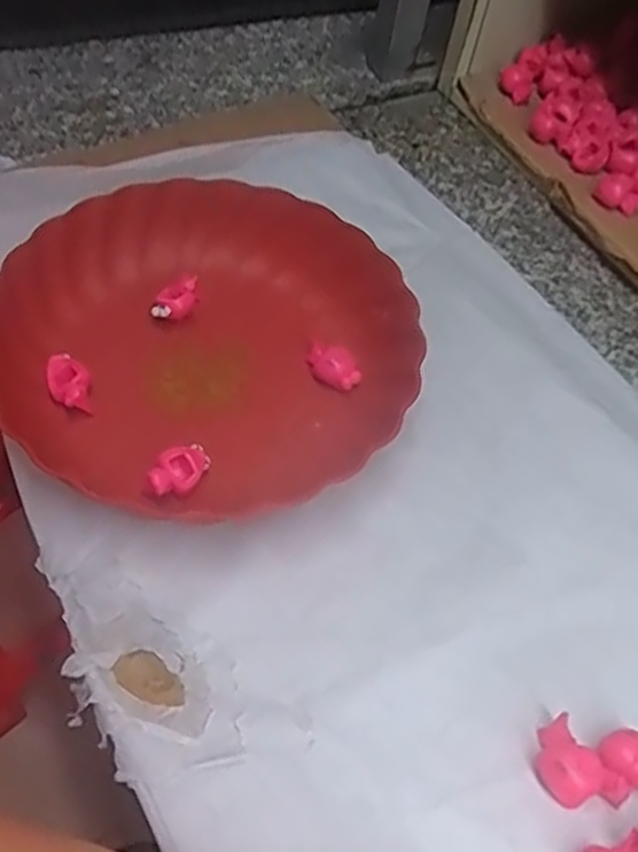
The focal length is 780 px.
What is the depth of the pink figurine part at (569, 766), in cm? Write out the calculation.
Edge pixels: (539, 728), (591, 797)
Real size: about 3.8 cm
Apparent size = sqrt((591 - 539)^2 + (797 - 728)^2) = 86 px
Distance from the camera = focal length * real size / apparent size = 780 * 3.8 / 86 = 34.5 cm
